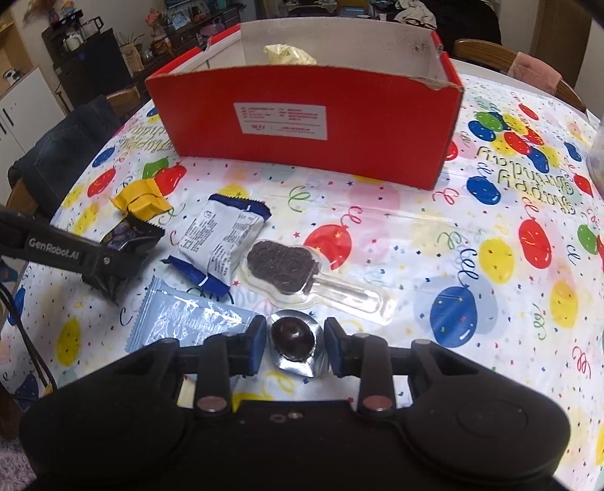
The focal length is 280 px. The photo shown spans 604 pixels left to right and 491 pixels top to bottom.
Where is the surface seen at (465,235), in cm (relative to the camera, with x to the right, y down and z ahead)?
(14.1, -1.8, 20.4)

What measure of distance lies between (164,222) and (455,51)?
849 mm

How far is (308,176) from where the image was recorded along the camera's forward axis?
254mm

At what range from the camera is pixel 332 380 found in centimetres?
15.9

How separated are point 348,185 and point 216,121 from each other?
138 millimetres

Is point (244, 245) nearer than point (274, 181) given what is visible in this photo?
Yes

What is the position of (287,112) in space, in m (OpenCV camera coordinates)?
(-0.008, -0.117, 0.207)

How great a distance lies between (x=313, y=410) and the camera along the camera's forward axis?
56mm

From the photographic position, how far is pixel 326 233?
0.721 ft

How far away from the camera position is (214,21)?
2.58m

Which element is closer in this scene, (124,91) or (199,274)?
(199,274)

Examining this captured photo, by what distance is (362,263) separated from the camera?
7.99 inches

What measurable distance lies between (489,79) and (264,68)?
1.666 feet

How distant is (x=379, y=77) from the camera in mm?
155

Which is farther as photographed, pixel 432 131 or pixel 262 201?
pixel 262 201

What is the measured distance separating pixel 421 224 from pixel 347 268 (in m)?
0.08

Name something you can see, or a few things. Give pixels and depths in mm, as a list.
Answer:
- pale yellow wrapped snack (289, 55): 297 mm
- silver foil cup (293, 336): 147 mm
- light blue packet (189, 325): 165 mm
- red cardboard box (302, 125): 215 mm
- black packet (132, 232): 202 mm

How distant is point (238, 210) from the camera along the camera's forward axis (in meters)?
0.22
